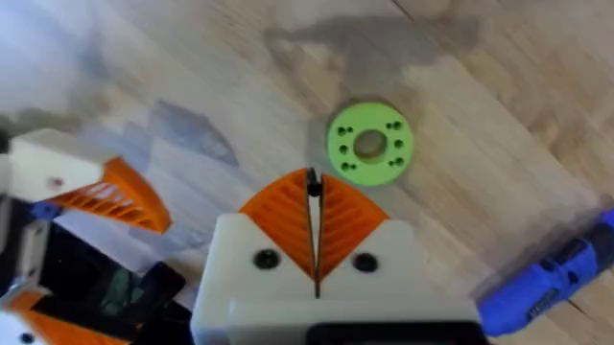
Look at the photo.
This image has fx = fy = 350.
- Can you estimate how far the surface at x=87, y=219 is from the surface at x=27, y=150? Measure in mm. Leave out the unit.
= 258
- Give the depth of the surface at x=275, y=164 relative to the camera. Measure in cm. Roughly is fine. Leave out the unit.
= 40
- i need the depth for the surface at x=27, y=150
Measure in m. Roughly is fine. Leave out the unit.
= 0.21
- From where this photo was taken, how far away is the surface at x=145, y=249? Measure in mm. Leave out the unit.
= 444
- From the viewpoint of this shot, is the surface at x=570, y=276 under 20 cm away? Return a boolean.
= False
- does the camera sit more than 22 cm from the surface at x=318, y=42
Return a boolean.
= True
